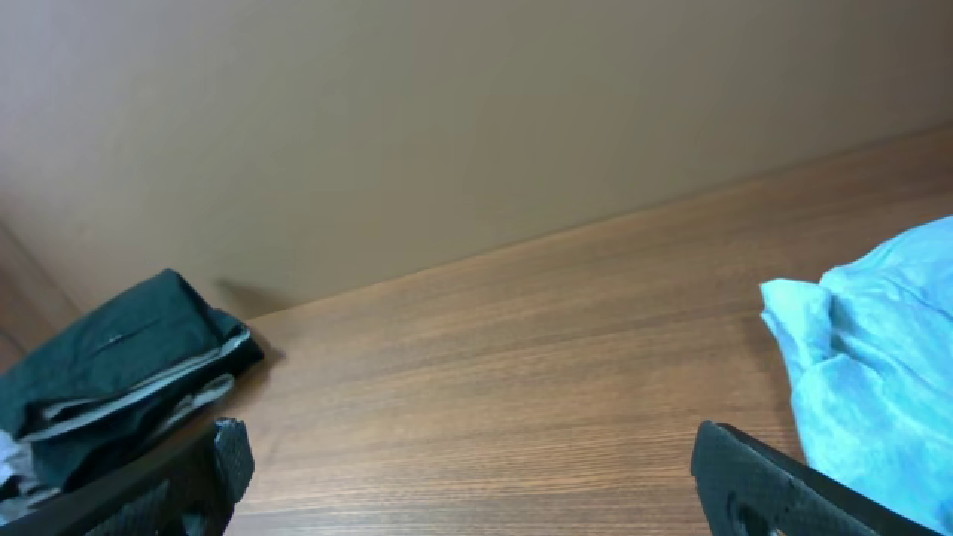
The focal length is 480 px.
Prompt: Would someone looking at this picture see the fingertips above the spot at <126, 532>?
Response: yes

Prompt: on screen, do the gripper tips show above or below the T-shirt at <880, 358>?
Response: below

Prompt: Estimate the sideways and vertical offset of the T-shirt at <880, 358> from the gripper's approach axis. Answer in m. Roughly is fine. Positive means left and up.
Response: -0.23, -0.09

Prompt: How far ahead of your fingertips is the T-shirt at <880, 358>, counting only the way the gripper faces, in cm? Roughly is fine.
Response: 15

